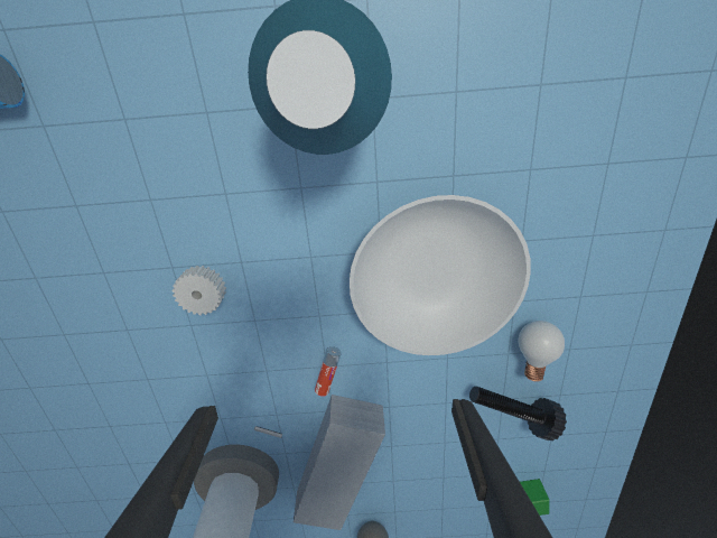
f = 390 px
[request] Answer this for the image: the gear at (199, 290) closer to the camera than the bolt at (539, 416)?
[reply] yep
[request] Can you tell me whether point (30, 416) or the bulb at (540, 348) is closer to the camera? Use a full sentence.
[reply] Looking at point (30, 416) and the bulb at (540, 348), the camera sits closer to the bulb at (540, 348).
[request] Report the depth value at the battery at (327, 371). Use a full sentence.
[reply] The battery at (327, 371) has a depth from the camera of 0.360 metres.
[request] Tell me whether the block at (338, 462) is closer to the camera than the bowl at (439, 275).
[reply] nope
